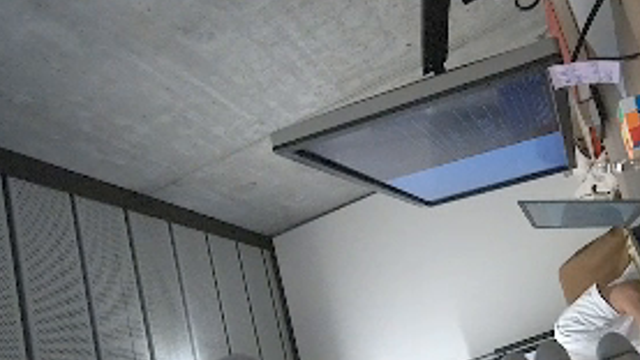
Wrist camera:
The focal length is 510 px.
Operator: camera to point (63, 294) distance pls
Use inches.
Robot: 68.0
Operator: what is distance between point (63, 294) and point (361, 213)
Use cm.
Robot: 128.3
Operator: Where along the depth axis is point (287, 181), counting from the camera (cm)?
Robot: 229.1
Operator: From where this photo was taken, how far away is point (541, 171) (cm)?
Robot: 106.2
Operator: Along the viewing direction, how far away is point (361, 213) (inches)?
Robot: 101.3
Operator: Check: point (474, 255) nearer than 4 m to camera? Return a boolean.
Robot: true
